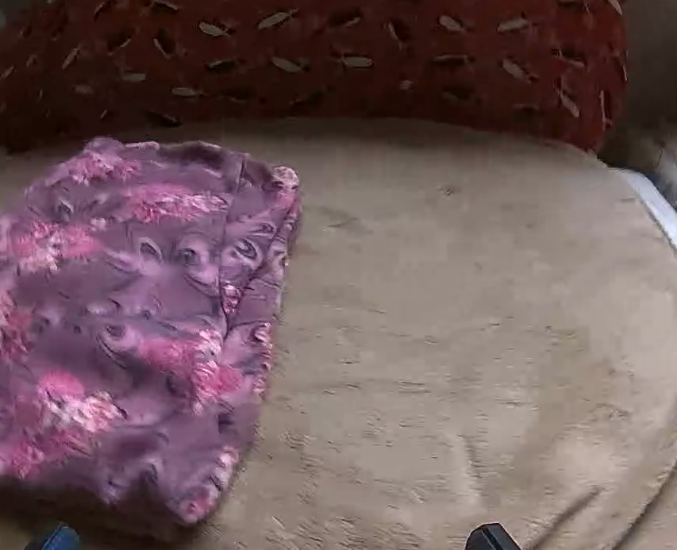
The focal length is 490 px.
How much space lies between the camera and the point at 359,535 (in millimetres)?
166

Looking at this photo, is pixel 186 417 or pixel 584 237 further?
pixel 584 237

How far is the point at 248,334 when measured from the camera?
243 millimetres

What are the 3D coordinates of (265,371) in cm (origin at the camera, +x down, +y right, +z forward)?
(4.7, -3.6, 23.3)

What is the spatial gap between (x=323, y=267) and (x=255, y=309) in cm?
5.9

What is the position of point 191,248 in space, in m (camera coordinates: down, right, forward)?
(-0.018, -0.088, 0.288)

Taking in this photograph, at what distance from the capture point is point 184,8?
53.1cm

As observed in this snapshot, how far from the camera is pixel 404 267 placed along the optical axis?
297 millimetres

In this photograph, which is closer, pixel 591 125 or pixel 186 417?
pixel 186 417

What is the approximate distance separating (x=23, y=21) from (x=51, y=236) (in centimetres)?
51.5

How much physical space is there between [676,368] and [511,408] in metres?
0.115

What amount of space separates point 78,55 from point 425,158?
19.24 inches

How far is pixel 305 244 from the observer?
1.052 ft

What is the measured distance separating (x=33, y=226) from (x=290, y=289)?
195 millimetres

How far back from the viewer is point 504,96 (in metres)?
0.554

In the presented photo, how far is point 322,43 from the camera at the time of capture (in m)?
0.549

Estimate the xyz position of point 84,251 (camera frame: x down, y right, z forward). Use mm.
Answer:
(-21, -155, 274)

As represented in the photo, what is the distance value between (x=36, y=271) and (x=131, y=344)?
0.109m

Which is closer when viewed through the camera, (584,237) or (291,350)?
(291,350)

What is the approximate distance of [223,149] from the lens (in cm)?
36.4

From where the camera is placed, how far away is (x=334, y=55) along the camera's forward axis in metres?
0.557

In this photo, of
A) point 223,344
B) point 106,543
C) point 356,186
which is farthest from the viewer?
point 356,186

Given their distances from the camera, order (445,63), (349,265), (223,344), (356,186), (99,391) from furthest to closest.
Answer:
(445,63) → (356,186) → (349,265) → (223,344) → (99,391)
